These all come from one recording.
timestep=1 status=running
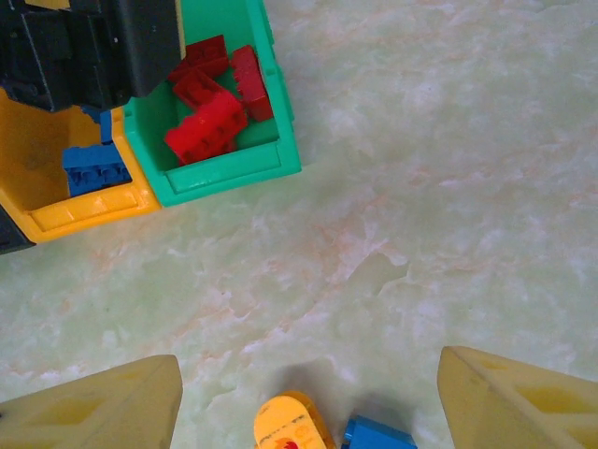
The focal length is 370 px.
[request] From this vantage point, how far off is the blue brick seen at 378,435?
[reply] 22.1 centimeters
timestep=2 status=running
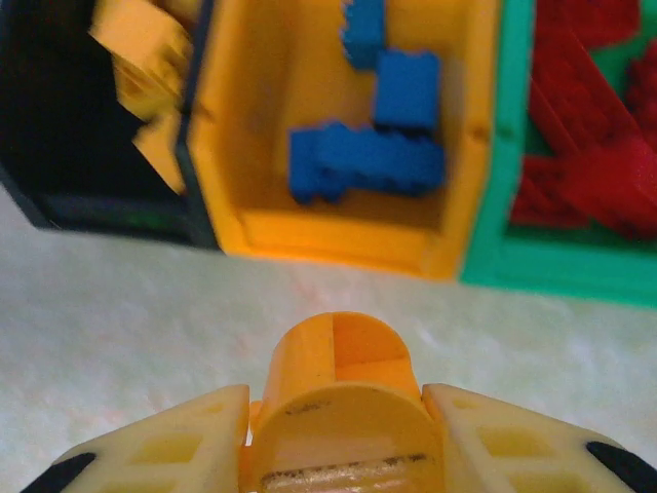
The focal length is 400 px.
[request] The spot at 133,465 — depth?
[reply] 6.1 centimeters
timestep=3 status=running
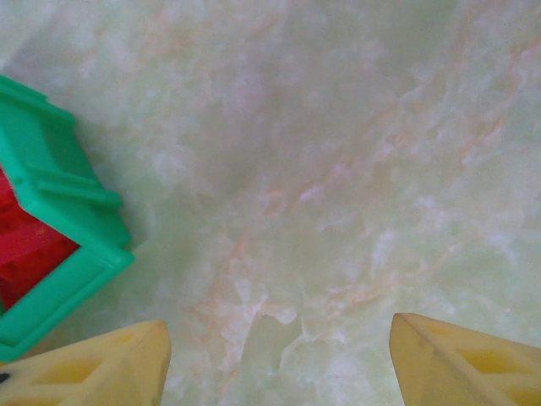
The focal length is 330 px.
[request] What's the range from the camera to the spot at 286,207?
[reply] 21.2 centimeters
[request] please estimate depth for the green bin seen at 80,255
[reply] 20.2 centimeters
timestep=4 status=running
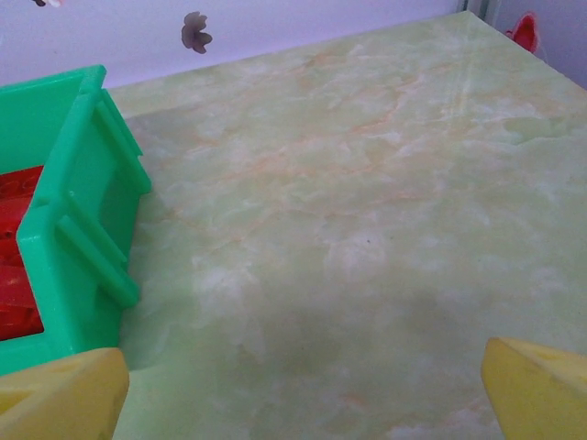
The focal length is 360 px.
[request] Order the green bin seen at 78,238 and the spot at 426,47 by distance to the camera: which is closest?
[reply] The green bin seen at 78,238
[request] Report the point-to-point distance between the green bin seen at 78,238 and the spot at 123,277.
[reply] 4.1 centimeters
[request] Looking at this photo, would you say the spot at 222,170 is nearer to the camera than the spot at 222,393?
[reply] Nope
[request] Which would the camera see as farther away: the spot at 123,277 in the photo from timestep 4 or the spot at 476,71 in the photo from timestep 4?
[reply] The spot at 476,71 in the photo from timestep 4
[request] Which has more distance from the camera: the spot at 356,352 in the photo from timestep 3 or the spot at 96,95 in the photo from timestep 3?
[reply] The spot at 96,95 in the photo from timestep 3
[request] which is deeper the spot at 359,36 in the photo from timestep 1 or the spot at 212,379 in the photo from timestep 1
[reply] The spot at 359,36 in the photo from timestep 1
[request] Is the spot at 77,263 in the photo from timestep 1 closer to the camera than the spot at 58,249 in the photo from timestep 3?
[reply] Nope
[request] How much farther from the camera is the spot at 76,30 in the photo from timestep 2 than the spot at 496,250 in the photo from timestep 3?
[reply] 6.2 centimeters
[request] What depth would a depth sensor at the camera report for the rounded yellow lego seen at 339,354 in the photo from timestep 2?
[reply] 9.0 centimeters
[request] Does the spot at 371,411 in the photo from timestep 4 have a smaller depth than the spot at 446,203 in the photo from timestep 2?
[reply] Yep
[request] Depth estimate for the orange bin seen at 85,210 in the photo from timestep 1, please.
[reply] 30.1 centimeters
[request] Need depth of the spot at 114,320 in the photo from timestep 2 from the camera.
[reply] 25.2 centimeters
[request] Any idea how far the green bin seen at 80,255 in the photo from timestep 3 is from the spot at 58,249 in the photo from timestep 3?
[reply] 3.5 centimeters
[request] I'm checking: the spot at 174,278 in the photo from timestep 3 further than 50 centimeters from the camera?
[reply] Nope
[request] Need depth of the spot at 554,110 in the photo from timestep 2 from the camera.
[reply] 20.4 centimeters
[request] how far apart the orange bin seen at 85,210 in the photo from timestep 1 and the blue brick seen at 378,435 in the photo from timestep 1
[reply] 27.9 centimeters
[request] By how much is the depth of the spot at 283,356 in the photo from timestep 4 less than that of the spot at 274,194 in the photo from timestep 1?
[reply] 15.8 centimeters
